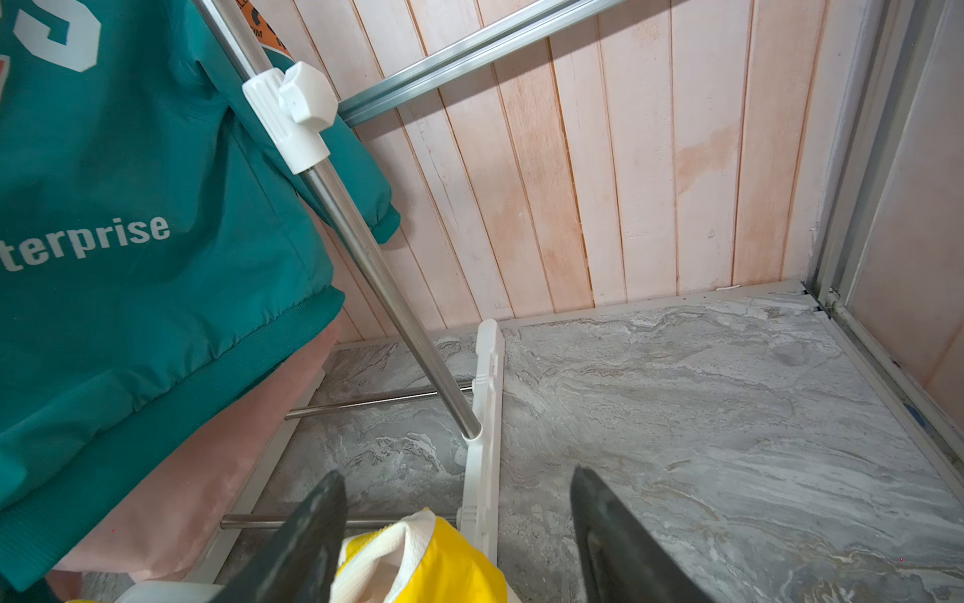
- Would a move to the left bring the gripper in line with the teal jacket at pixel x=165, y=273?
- Yes.
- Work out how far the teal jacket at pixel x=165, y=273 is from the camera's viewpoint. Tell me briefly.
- 31 cm or so.
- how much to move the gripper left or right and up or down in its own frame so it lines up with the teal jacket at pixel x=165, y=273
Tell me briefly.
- The gripper should go 27 cm left and 3 cm down.
